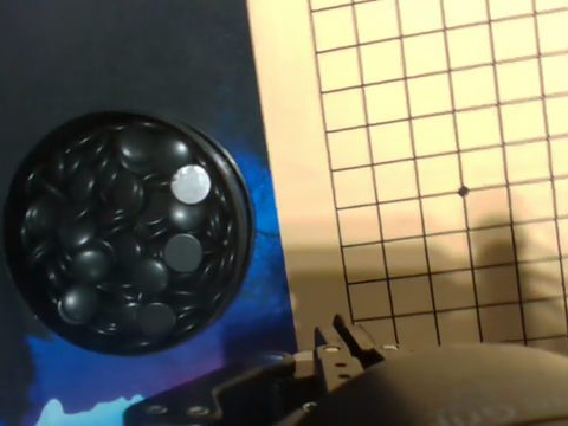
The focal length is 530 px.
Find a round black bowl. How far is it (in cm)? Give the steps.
Location: (129, 226)
Edge pixels: (128, 114), (128, 354)
Span in pixels = 354 - 114 = 240 px
True span ≈ 12.9 cm
Distance = focal length × true span / span in pixels = 530 × 12.9 / 240 = 28.5 cm
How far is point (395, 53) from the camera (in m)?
0.300
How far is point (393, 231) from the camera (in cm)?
31.0
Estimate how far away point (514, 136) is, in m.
0.297
